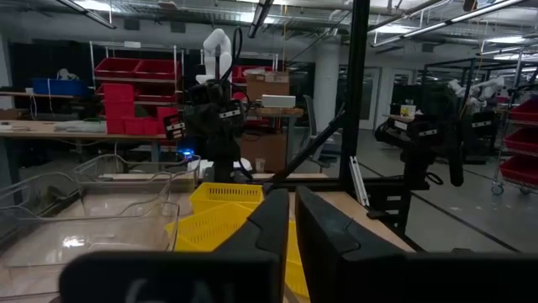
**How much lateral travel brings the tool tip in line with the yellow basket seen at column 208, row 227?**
125mm to the left

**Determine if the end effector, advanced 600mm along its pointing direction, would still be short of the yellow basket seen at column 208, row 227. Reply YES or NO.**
NO

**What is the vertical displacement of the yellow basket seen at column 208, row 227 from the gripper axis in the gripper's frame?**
236mm down

